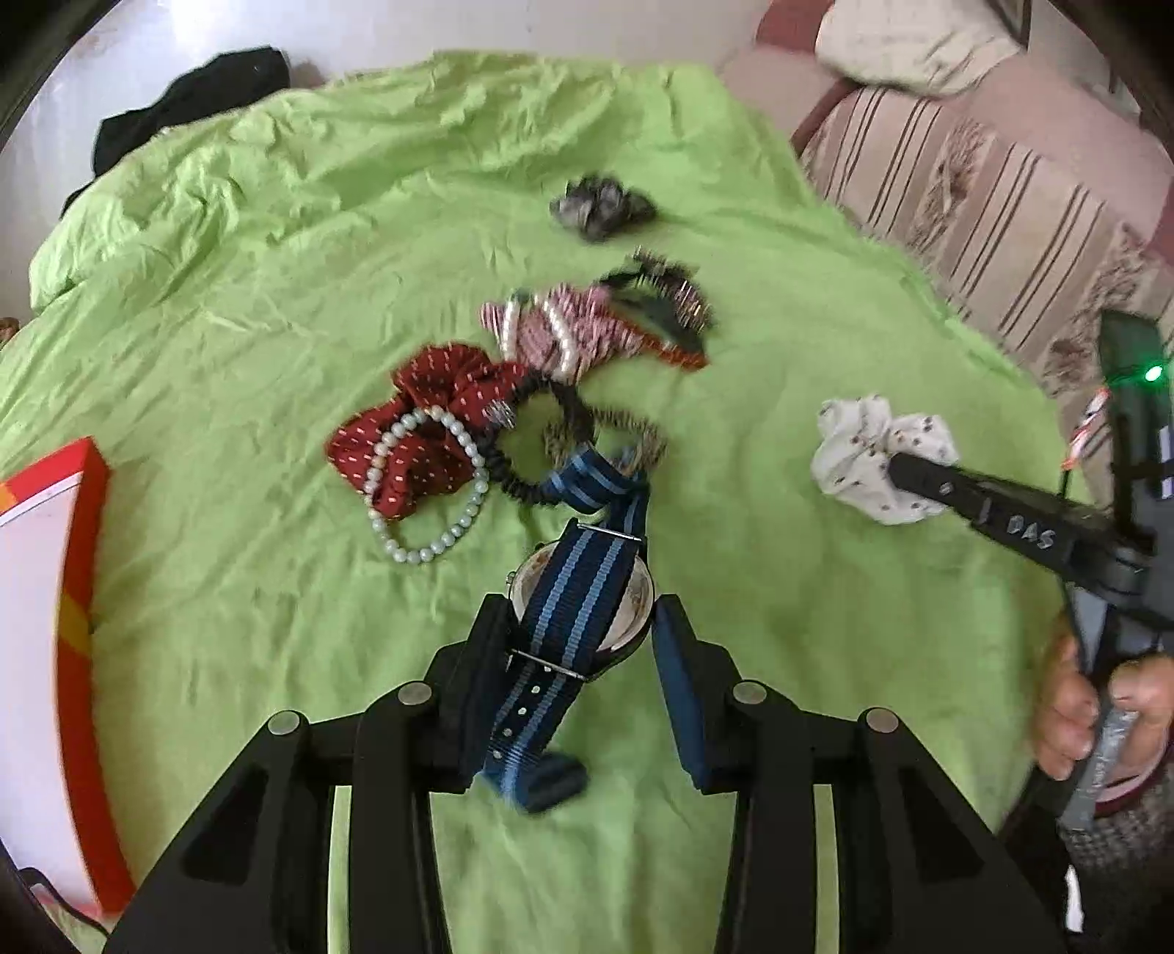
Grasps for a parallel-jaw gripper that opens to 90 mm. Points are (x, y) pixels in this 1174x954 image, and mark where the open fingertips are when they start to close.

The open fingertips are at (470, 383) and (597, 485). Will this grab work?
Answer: No

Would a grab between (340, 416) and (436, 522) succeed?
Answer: Yes

